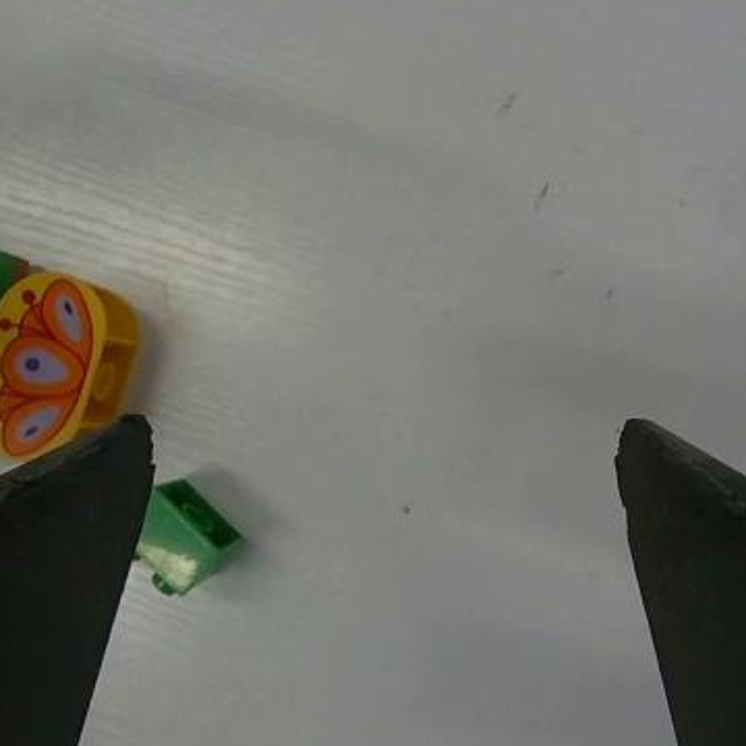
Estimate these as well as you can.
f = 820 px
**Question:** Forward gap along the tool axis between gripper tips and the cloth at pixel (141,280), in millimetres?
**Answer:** I'd need a view that shows the cloth, and this one doesn't.

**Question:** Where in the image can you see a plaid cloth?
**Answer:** I'd need a view that shows the plaid cloth, and this one doesn't.

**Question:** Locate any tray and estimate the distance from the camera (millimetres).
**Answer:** I can't find the tray in this picture.

